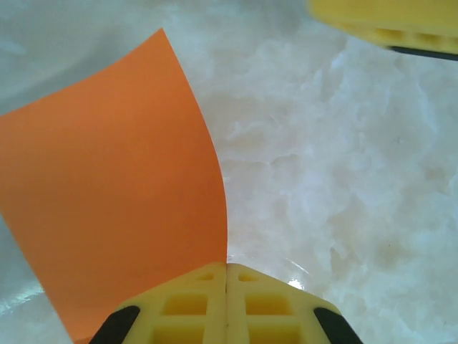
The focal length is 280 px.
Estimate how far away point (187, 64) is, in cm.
15.8
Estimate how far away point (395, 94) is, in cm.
19.9
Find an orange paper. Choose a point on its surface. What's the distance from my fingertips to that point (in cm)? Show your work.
Where the fingertips would meet: pixel (226, 277), depth ≈ 9.4 cm
Orange paper: pixel (113, 204), depth ≈ 13.9 cm
Forward = object depth − fingertip depth = 13.9 − 9.4 = 4.5 cm
Right of the fingertips ≈ -5.6 cm
Down from the fingertips ≈ -1.9 cm
Distance = √(forward² + right² + down²) = √(4.5² + (-5.6)² + (-1.9)²) = 7.4 cm
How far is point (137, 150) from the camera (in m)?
0.145
